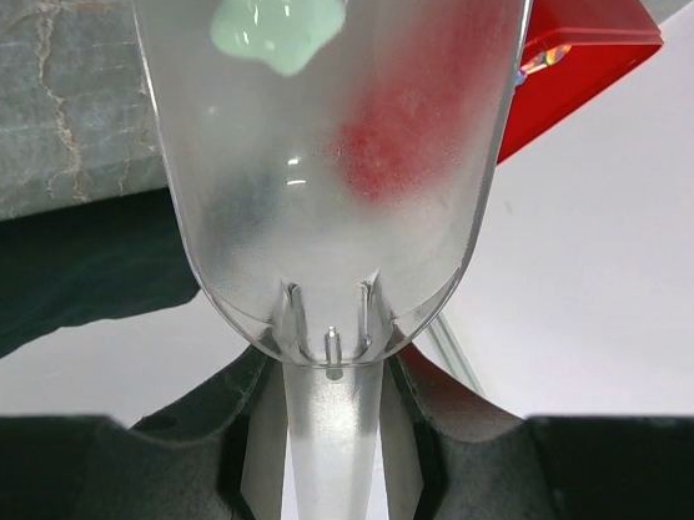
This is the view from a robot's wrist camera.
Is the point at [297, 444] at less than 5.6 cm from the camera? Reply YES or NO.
NO
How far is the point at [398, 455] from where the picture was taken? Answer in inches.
3.5
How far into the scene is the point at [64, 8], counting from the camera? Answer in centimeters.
16.1
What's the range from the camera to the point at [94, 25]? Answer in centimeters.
17.3
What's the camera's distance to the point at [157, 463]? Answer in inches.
1.8
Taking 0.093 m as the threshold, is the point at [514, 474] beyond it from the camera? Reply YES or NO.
NO
